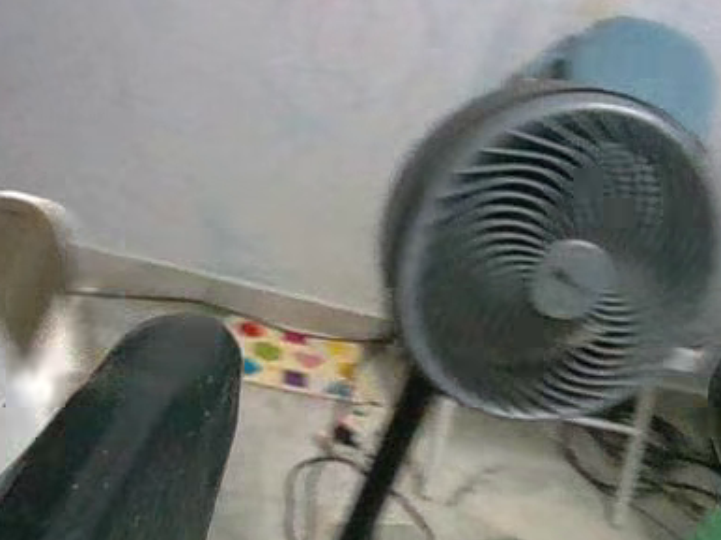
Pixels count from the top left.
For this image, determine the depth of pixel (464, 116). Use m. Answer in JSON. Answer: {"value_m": 0.534}
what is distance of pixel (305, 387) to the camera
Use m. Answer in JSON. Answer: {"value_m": 1.378}
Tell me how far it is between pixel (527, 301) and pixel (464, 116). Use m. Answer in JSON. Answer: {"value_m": 0.140}
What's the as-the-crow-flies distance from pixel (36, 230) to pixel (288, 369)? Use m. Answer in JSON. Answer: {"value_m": 1.101}
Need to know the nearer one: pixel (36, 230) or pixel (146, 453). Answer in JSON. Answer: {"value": "pixel (146, 453)"}
